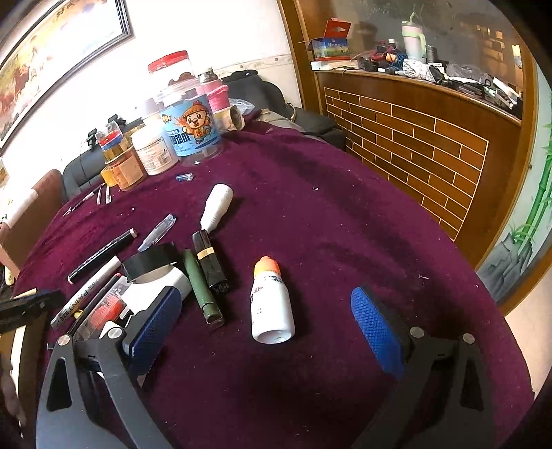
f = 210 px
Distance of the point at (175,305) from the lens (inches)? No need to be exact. 4
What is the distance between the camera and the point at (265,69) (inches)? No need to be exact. 52
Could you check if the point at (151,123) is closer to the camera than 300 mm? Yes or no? No.
